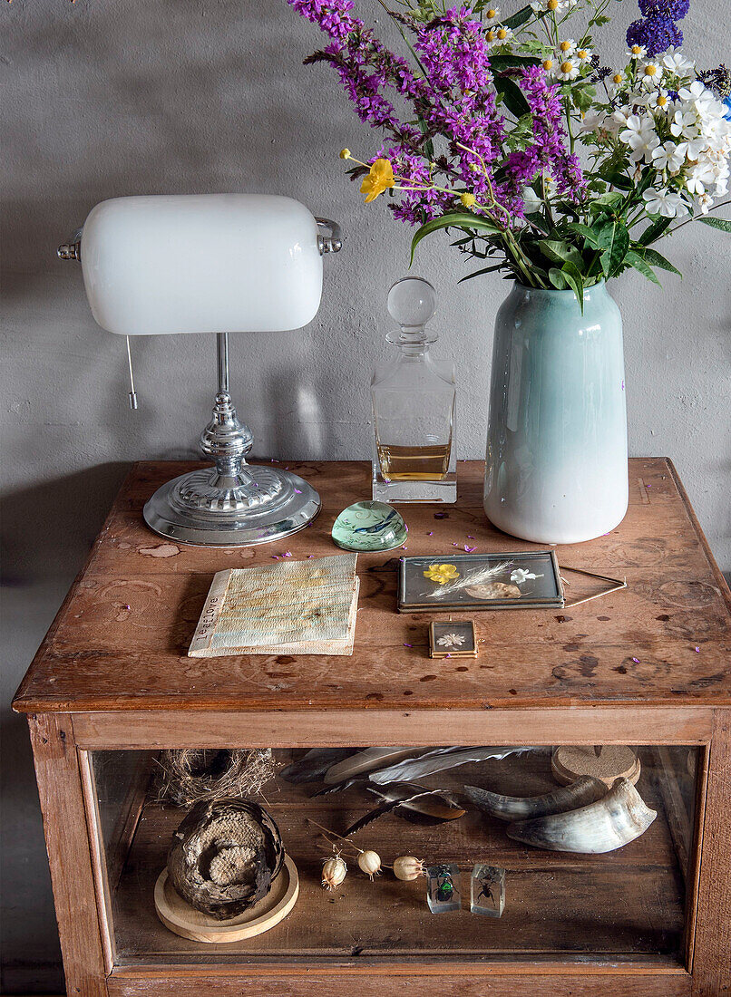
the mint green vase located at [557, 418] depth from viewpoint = 1.49 m.
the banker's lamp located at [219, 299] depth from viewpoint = 1.49 m.
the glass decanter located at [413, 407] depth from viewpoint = 1.64 m.
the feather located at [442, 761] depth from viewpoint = 1.45 m.
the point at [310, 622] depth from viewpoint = 1.42 m.
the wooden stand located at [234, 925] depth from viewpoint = 1.47 m.
